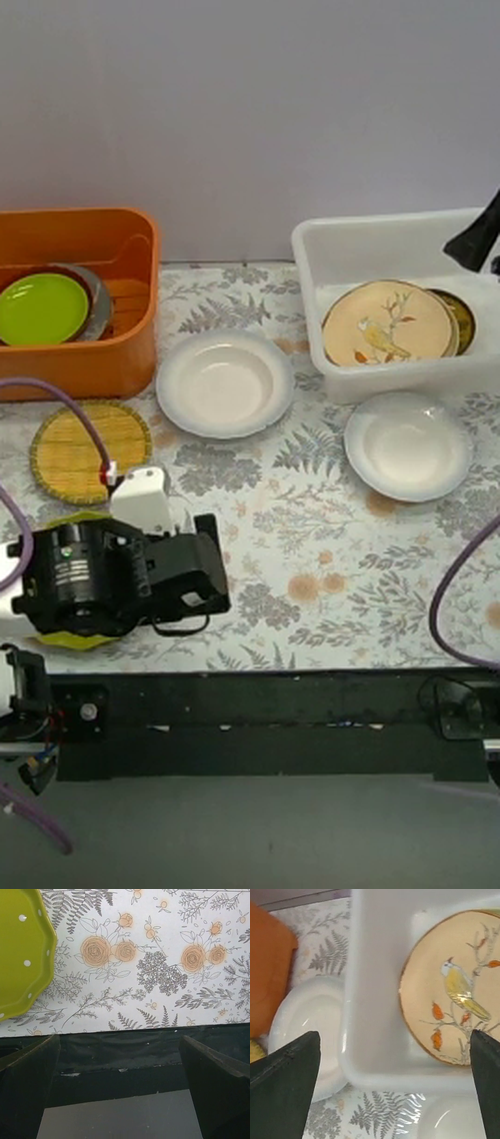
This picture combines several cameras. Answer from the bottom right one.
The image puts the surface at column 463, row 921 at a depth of 40.9 centimeters.
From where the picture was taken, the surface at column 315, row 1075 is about 14.4 centimeters away.
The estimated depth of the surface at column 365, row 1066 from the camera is 38.6 centimeters.
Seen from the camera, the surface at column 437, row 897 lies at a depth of 46.7 centimeters.
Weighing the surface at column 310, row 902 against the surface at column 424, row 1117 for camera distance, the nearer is the surface at column 424, row 1117.
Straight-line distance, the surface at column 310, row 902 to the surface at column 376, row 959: 31.6 centimeters.
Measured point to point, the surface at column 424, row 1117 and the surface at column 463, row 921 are 26.6 centimeters apart.
